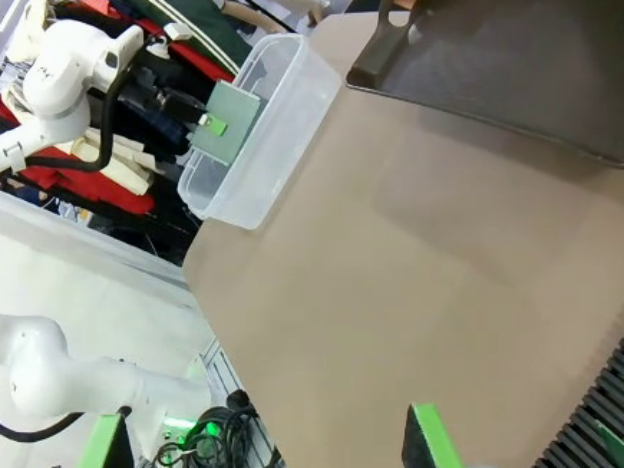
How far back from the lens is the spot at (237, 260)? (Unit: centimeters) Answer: around 86.0 centimeters
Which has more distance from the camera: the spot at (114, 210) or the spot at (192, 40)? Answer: the spot at (114, 210)
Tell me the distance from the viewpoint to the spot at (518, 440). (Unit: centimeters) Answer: around 36.5 centimeters
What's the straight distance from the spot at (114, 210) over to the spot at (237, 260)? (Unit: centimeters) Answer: around 156.3 centimeters
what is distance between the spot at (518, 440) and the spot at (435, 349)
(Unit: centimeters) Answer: around 12.8 centimeters
